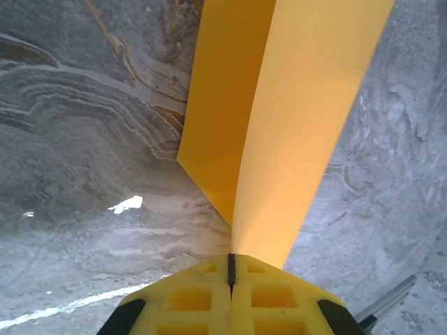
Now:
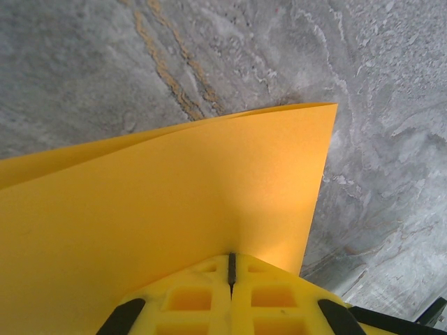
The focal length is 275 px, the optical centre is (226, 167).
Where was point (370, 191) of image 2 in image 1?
[369, 128]
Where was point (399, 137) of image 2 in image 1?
[392, 95]
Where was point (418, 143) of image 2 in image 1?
[398, 111]
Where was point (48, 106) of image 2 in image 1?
out of view
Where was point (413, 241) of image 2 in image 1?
[375, 213]
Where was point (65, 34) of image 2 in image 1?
out of view
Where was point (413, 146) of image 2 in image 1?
[396, 112]
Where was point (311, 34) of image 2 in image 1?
out of view
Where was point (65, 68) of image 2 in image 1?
out of view
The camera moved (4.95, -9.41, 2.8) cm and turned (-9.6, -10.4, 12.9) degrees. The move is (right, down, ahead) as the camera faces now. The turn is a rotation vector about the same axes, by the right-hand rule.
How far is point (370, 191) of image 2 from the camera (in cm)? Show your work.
Same point in image 1: (369, 128)
Lens distortion: small
Corrected for the turn = (369, 128) rotated by (9.6, 10.4, -12.9) degrees = (429, 28)
Disparity in y = 28 − 191 = -163 px
Pixels from centre = 28 − 167 = -139 px
Depth = (focal length × move down − pixels from centre × move ahead) ÷ disparity = (275 × (-9.41) − (-139) × 2.8) ÷ (-163) = (-2587.75 − (-389.2)) ÷ (-163) = -2198.55 ÷ (-163) = 13.5 cm
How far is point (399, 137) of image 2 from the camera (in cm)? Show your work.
Same point in image 1: (392, 95)
Lens distortion: small
Corrected for the turn = (392, 95) rotated by (9.6, 10.4, -12.9) degrees = (455, -23)
Disparity in y = -23 − 137 = -160 px
Pixels from centre = -23 − 167 = -190 px
Depth = (focal length × move down − pixels from centre × move ahead) ÷ disparity = (275 × (-9.41) − (-190) × 2.8) ÷ (-160) = (-2587.75 − (-532)) ÷ (-160) = -2055.75 ÷ (-160) = 12.8 cm
